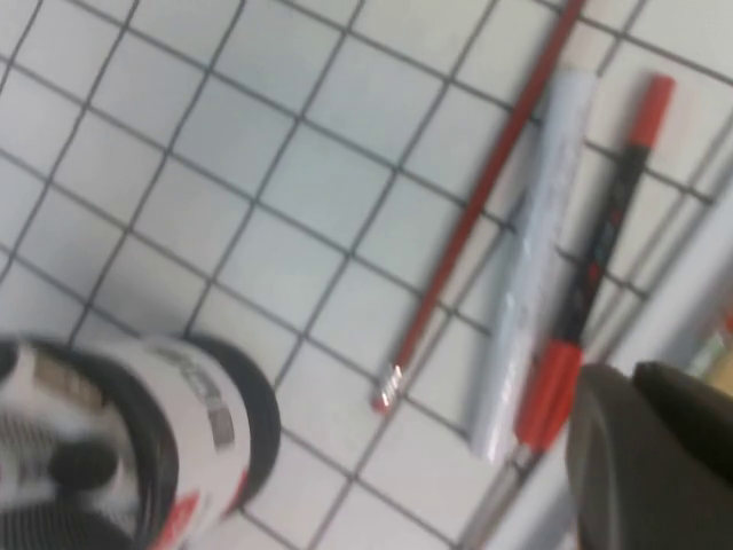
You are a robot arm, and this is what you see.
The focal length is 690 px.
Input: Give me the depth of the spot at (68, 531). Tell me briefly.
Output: Estimated at 0.168 m.
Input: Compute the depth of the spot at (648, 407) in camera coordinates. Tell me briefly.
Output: It's about 0.098 m away.
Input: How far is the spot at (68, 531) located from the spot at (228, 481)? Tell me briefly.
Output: approx 0.078 m
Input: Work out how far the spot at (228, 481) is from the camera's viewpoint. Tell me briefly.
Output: That's 0.241 m.
